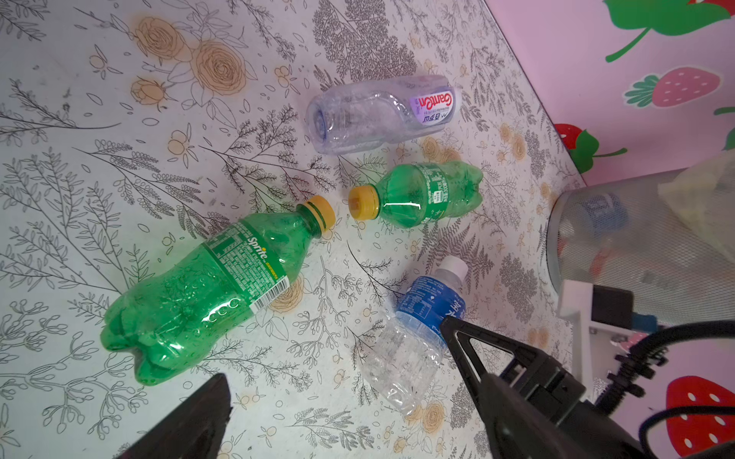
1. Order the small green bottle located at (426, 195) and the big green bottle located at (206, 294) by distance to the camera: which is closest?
The big green bottle.
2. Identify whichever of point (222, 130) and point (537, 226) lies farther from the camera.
Point (537, 226).
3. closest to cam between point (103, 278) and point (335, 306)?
Point (103, 278).
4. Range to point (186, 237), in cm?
20.2 cm.
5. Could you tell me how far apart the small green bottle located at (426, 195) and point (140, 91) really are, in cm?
23.9 cm.
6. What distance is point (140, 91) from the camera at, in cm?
18.7 cm.
